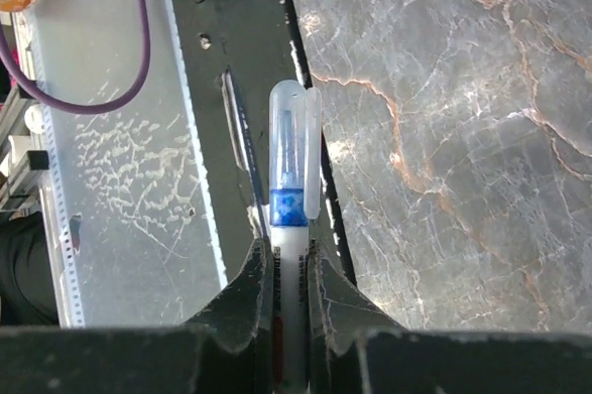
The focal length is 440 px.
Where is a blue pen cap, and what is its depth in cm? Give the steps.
Position in the image: (287, 137)
Edge pixels: (271, 153), (305, 153)
Span in the image = 305 - 271 = 34 px
Actual span ≈ 1.0 cm
Distance from the camera = focal length · actual span / span in the image = 440 · 1.0 / 34 = 12.9 cm
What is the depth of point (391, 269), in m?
0.228
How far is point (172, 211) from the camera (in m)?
0.379
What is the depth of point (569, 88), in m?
0.164
